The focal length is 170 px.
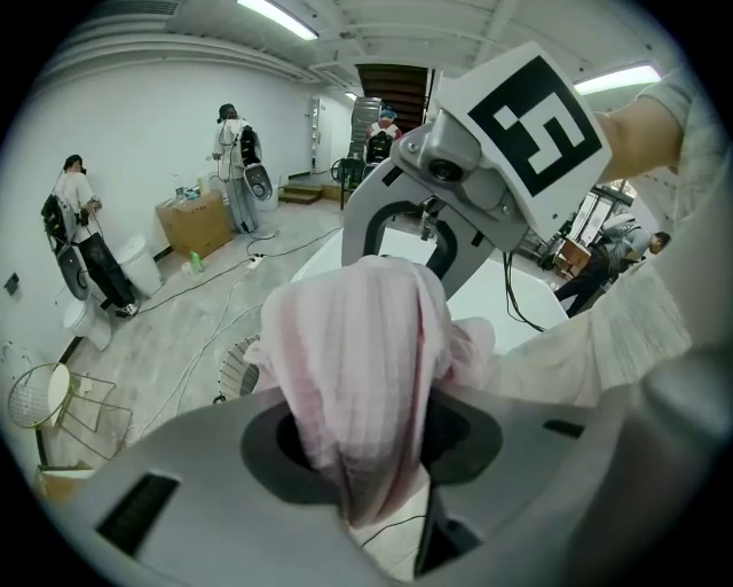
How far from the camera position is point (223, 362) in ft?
1.679

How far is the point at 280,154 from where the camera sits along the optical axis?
9.096ft

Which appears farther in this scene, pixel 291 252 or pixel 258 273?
pixel 291 252

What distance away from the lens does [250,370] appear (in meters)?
0.642

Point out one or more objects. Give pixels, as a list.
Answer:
- pink cloth (355,366)

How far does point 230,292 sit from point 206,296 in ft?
0.786

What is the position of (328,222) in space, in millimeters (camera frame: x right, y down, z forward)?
(-573, -999, 2358)

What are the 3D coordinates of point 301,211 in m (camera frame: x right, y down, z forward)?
(-1.100, -1.346, 2.626)

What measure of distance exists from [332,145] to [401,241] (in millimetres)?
4976

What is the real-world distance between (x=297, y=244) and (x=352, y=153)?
6.979 ft

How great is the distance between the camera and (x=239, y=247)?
5.674 feet

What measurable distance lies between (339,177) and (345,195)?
1.242 metres

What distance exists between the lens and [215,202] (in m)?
1.414

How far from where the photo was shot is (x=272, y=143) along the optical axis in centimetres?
246.5

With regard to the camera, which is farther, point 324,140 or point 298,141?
point 324,140

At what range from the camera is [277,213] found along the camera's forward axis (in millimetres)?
2498

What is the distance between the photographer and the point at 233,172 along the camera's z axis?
136.2 centimetres

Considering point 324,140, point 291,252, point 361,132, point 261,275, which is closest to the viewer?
point 261,275
